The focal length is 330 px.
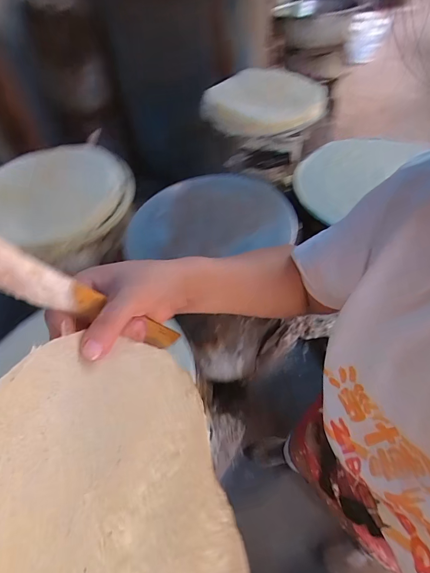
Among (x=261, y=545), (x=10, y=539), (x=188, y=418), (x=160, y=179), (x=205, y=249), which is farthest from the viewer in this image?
(x=160, y=179)

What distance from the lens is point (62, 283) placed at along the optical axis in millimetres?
226

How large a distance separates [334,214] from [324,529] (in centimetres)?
104.8

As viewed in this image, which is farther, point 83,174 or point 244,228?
point 83,174

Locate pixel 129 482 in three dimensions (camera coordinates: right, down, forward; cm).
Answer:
(-6.4, 14.8, 25.9)

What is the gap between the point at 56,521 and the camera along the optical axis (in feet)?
0.640

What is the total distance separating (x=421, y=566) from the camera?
256 mm

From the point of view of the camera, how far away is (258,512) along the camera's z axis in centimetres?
117.4

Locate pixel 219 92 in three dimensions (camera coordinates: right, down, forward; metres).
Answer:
(0.018, -0.684, 1.151)

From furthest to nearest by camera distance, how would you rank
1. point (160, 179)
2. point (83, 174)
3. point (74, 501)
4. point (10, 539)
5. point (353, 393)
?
point (160, 179) > point (83, 174) > point (353, 393) > point (74, 501) > point (10, 539)

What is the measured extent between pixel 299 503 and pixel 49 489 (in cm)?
123.1

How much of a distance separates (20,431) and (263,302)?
25.8cm

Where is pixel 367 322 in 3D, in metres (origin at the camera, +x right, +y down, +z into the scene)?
(0.125, 0.029, 0.272)

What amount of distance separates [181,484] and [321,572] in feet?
3.665

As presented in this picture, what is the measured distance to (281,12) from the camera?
6.305ft

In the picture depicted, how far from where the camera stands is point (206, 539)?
339mm

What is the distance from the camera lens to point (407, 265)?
235 millimetres

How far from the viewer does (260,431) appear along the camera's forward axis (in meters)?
1.349

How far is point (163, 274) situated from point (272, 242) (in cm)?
47.0

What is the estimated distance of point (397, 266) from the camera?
0.241 m

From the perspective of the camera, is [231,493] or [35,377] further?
[231,493]

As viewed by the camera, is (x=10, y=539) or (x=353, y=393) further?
(x=353, y=393)

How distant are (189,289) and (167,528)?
0.204m
